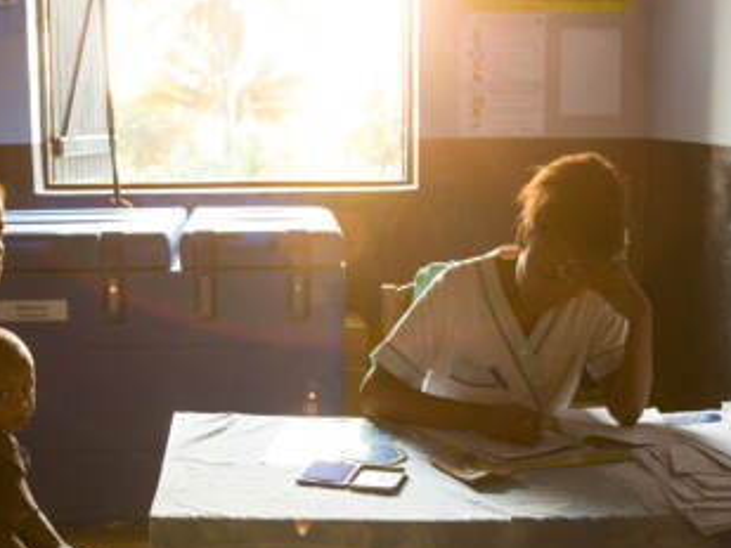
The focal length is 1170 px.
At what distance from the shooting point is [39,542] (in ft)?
6.60

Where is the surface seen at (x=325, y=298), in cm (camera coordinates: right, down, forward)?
(-13, 8, 381)

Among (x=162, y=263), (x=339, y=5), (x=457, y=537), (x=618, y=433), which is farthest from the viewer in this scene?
(x=339, y=5)

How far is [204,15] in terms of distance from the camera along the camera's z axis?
9792mm

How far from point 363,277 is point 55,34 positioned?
5.02 ft

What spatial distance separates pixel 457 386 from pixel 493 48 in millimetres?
2530

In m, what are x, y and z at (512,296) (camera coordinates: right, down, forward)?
(0.30, 0.05, 2.40)

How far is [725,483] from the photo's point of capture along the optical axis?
192 cm

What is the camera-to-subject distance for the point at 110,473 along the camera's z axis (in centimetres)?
383

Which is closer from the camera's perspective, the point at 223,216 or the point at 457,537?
the point at 457,537

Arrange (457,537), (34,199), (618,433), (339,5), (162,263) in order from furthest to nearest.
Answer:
(339,5)
(34,199)
(162,263)
(618,433)
(457,537)

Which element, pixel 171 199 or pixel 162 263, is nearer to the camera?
pixel 162 263

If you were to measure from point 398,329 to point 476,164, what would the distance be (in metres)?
2.36

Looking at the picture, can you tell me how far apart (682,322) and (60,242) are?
2.22 metres

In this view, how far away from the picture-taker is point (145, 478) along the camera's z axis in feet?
12.5

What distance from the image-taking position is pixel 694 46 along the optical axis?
4162 mm

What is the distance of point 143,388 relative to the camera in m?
3.80

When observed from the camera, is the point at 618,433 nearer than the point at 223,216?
Yes

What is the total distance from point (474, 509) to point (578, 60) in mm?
3083

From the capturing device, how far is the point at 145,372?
3.79 metres

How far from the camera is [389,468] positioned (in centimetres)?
202

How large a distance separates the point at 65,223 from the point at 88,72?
1.00 metres

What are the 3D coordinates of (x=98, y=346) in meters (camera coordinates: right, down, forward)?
(-0.88, 0.24, 3.78)
